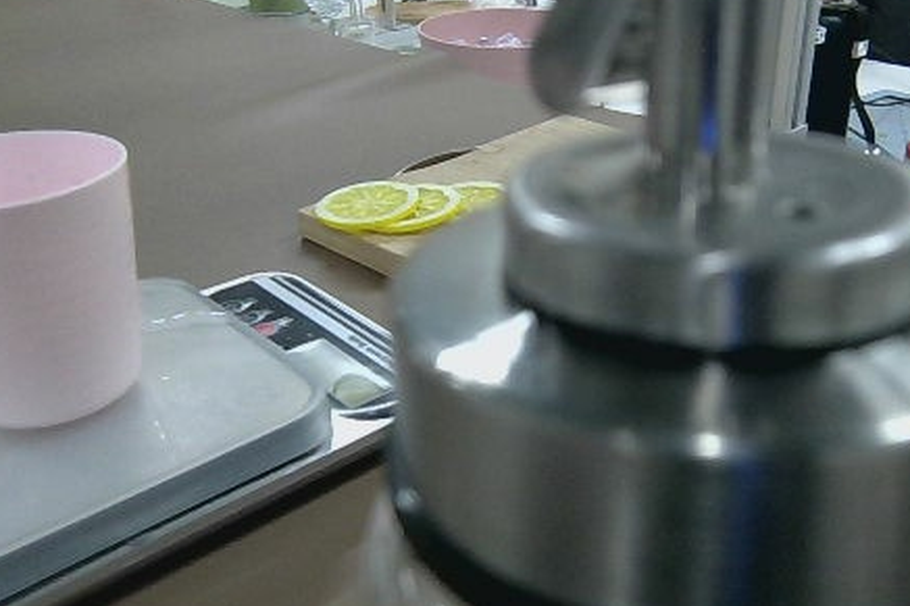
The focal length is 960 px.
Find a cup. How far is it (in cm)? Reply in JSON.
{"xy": [23, 271], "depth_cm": 28.9}
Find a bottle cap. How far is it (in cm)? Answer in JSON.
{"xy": [723, 323], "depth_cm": 22.6}
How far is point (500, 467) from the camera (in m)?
0.221
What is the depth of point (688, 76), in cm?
21.3
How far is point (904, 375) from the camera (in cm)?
24.7
